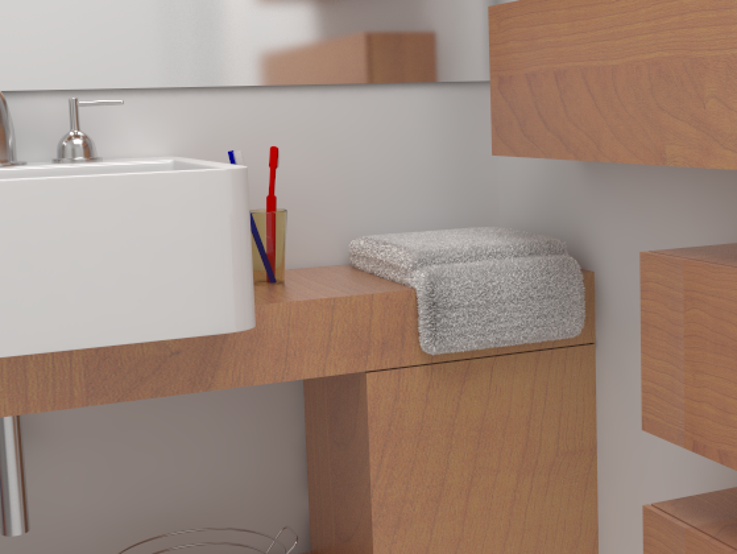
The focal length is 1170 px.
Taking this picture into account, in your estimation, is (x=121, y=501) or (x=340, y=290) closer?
(x=340, y=290)

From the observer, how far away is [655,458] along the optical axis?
184 centimetres

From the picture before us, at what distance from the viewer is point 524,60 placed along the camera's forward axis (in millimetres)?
1800

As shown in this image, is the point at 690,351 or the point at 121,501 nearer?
the point at 690,351

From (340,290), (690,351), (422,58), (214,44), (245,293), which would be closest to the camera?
(690,351)

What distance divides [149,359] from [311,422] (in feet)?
1.65

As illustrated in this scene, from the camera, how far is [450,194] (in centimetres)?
225

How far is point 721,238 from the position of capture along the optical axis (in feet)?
5.35

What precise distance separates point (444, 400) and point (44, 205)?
0.74 m

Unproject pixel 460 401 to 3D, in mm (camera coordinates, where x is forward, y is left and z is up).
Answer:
(1913, -152, -204)

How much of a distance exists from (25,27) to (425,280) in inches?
30.6

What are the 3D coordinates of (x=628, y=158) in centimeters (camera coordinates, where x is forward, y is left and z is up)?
(155, -35, 16)

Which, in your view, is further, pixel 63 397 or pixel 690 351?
pixel 63 397

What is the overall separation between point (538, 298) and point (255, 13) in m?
0.71

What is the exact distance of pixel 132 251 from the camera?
1.51m

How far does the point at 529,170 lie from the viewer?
2.16m

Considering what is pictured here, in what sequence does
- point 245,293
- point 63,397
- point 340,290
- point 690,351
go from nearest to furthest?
point 690,351 → point 245,293 → point 63,397 → point 340,290

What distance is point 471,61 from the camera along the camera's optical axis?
222cm

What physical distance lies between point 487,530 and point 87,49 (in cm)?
105

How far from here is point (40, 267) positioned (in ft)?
4.85

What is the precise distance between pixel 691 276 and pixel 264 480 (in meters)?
1.04

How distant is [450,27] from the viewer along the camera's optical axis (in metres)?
2.20

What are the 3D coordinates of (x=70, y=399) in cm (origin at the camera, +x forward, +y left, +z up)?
(170, 42, -17)
